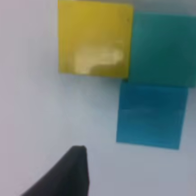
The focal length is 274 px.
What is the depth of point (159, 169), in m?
0.21
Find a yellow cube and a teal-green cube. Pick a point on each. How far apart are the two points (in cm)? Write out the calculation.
Yellow cube: pixel (95, 38), depth ≈ 14.7 cm
Teal-green cube: pixel (167, 49), depth ≈ 14.8 cm
Offset in the image plane ≈ 3.9 cm
Depth offset = 14.8 - 14.7 = 0.1 cm
Distance = √(offset in the image plane² + depth offset²) = √(3.9² + 0.1²) = 3.9 cm
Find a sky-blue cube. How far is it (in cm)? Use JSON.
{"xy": [151, 115], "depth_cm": 15.9}
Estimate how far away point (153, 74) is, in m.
0.15
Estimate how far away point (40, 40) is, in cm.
18.6
